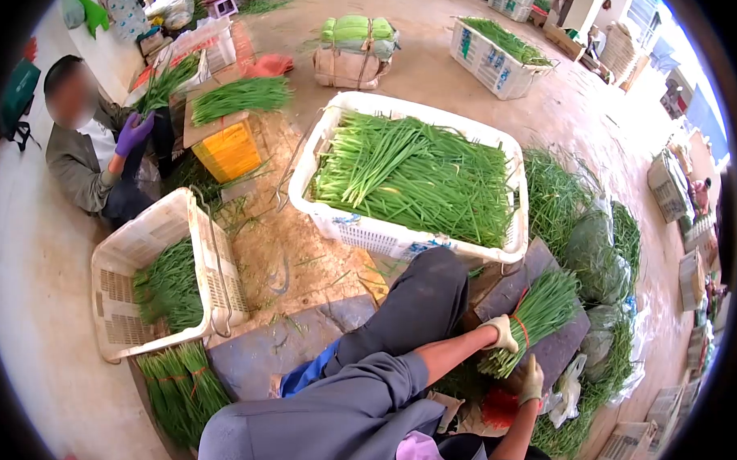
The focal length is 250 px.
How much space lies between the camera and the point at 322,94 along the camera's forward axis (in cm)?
123.3

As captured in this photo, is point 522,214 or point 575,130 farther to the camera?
point 575,130

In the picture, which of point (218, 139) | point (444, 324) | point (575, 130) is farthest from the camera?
point (575, 130)

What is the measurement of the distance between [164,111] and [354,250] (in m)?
1.130

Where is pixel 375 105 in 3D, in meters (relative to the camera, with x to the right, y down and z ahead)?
(0.027, -0.442, 0.807)

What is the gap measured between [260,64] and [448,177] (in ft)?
4.117

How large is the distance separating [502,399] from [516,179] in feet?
2.743

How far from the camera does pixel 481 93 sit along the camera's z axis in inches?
52.33

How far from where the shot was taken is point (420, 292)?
1.424 feet

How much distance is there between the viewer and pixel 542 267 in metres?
0.666

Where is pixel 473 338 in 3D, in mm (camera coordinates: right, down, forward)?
(225, 230, 458)

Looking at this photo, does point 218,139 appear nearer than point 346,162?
No

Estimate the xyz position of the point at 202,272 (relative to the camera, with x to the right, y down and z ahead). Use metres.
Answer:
(-0.440, 0.114, 0.546)

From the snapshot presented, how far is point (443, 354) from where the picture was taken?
42.1 cm

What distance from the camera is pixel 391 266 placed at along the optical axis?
944 millimetres

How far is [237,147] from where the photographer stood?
2.914 feet

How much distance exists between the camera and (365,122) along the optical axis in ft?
2.588

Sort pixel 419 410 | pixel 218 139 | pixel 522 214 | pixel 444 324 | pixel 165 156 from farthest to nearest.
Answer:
pixel 165 156 > pixel 218 139 > pixel 522 214 > pixel 444 324 > pixel 419 410

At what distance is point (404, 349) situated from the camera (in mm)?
426

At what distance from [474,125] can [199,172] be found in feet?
3.994

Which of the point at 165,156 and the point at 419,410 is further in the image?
the point at 165,156

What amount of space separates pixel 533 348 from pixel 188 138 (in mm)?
1439

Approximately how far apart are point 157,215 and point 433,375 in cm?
92.9
